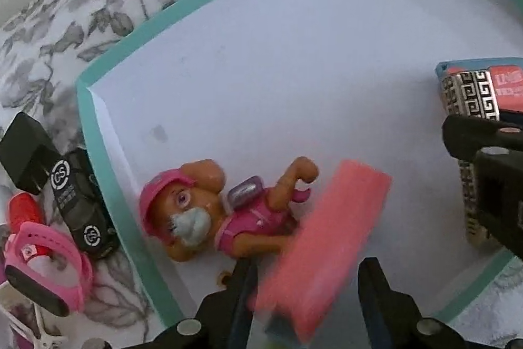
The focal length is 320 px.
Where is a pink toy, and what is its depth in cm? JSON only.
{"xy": [311, 272], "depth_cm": 10.8}
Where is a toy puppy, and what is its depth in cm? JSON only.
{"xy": [181, 208], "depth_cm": 12.7}
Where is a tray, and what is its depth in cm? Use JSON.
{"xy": [313, 51], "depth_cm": 18.3}
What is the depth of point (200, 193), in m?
0.131
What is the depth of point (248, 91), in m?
0.178
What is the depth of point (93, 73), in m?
0.170
